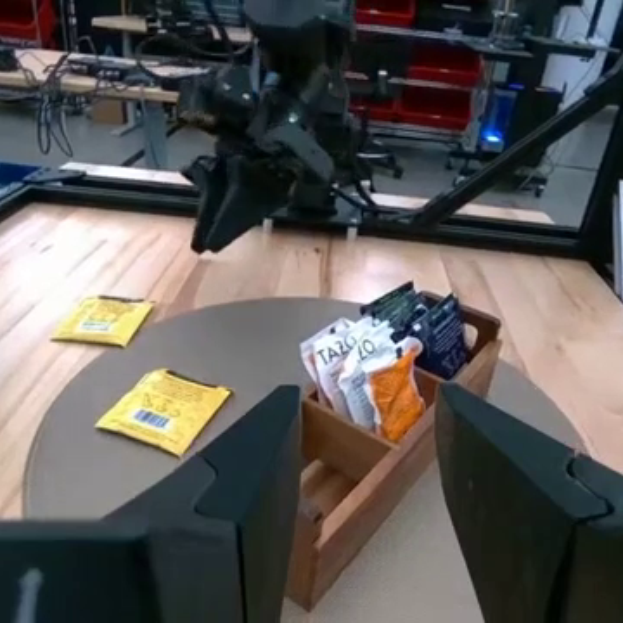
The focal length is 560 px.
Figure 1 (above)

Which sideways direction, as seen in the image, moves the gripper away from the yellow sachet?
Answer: Right
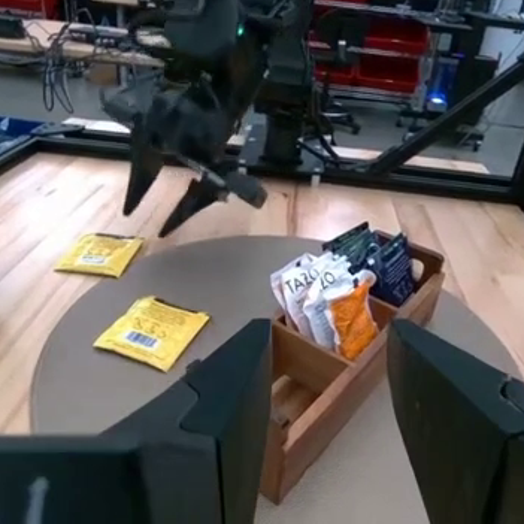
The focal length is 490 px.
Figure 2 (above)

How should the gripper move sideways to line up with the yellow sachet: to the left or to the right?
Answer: Left
